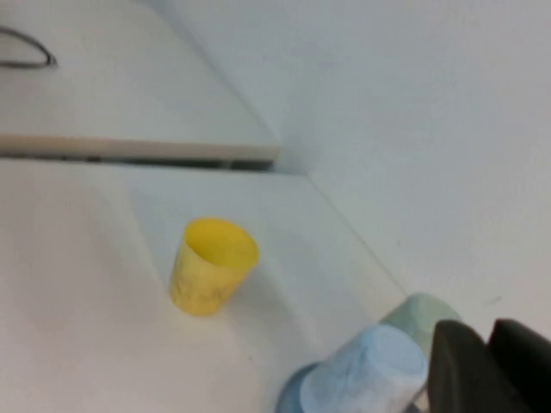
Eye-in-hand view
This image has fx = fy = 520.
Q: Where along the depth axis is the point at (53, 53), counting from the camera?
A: Close to 89 centimeters.
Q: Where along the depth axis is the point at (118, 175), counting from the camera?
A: Close to 68 centimeters.
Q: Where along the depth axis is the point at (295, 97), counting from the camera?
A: Close to 91 centimeters.
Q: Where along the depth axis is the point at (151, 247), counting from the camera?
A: Close to 59 centimeters.
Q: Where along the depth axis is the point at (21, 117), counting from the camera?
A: Close to 71 centimeters.
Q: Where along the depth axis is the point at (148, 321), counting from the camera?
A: Close to 51 centimeters.
